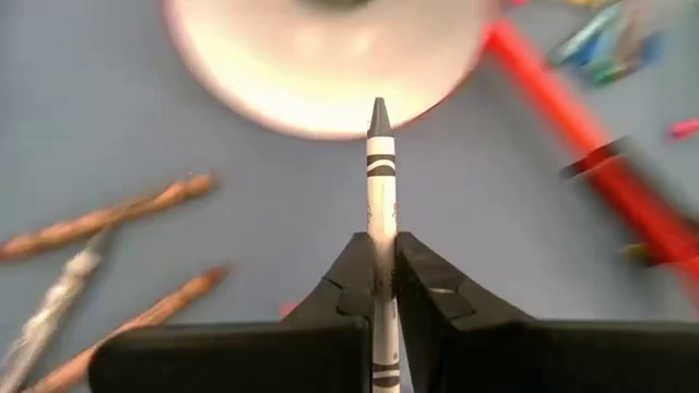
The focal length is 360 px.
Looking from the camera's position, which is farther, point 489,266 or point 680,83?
point 680,83

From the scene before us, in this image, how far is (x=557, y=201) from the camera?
0.229m

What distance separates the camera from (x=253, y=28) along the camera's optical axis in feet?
0.554

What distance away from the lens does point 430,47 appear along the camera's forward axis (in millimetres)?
167

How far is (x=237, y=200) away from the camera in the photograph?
177mm

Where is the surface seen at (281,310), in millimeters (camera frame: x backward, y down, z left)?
(-170, 56, 31)

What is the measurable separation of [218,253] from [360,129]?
9.6 centimetres

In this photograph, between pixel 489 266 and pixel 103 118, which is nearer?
pixel 103 118

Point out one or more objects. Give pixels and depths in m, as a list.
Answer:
- whitish crayon (380, 187): 0.104 m

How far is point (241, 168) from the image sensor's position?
181mm

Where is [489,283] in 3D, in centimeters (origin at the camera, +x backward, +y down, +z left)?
(-20.3, 5.1, -8.2)

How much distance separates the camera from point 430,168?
0.686 feet

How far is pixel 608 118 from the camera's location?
0.258m

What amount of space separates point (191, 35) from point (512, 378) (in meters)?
0.160

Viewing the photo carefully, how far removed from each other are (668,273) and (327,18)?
0.912ft

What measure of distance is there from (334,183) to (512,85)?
0.478ft

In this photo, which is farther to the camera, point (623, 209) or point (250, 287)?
point (623, 209)

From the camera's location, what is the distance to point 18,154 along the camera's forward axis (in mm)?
157
